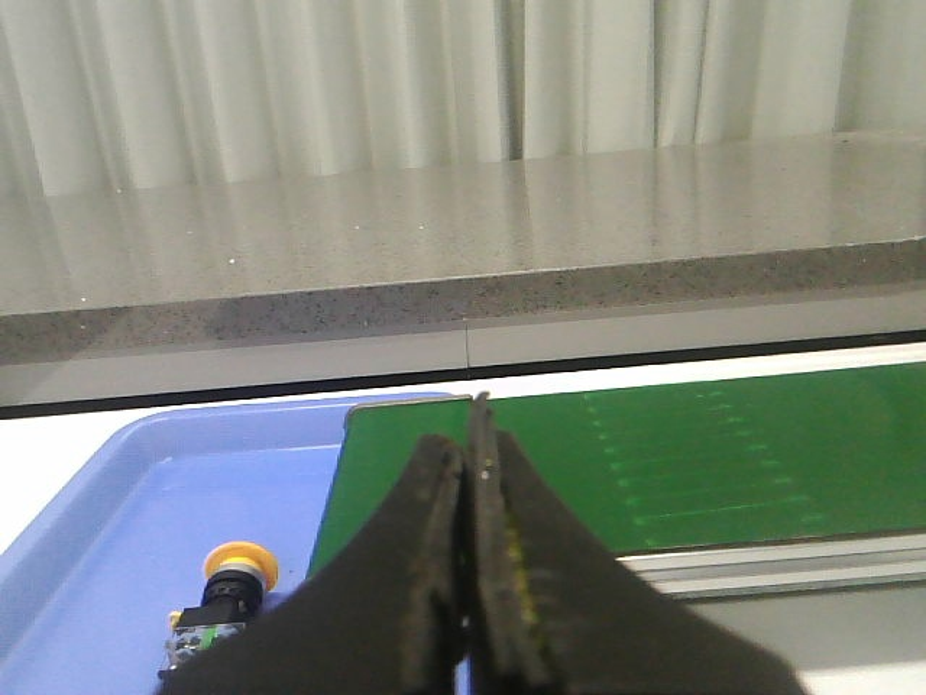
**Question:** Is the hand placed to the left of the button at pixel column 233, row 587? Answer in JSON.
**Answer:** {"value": false}

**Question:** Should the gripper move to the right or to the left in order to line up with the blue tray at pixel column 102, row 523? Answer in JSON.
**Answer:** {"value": "left"}

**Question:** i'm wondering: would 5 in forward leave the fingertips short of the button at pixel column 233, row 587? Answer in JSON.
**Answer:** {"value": true}

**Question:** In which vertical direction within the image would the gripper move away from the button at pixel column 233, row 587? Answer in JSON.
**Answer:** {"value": "up"}

